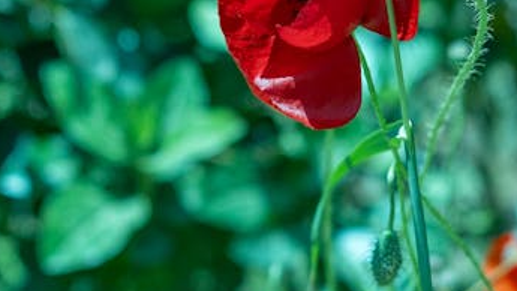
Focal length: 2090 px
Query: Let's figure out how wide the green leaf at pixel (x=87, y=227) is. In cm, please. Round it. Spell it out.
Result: three centimetres
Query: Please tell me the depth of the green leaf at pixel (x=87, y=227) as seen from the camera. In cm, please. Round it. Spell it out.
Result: eighty-five centimetres
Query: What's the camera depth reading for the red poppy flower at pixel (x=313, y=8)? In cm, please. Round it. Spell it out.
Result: fifty-six centimetres
